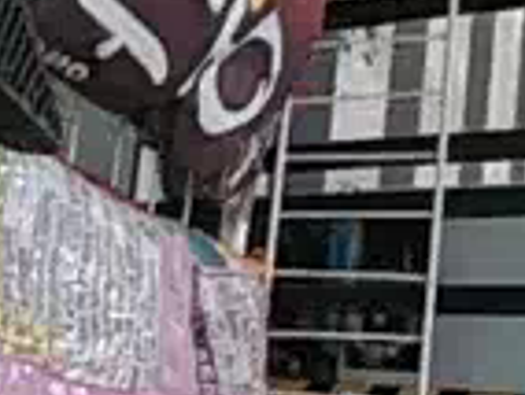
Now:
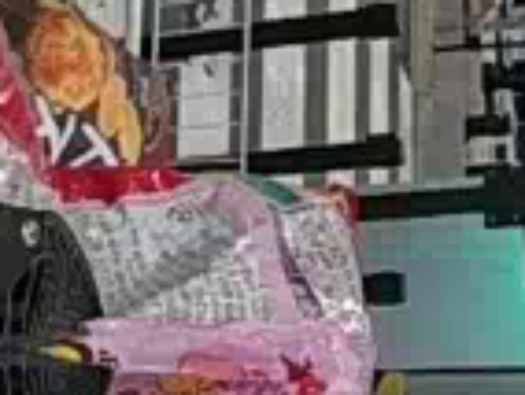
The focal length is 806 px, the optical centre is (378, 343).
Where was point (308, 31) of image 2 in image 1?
out of view
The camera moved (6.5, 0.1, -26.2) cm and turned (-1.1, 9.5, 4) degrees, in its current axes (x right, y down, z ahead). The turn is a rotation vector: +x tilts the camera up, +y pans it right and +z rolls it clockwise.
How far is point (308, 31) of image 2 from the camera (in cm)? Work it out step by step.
Same point in image 1: out of view, so can't triangulate
Depth ≈ 184.8 cm
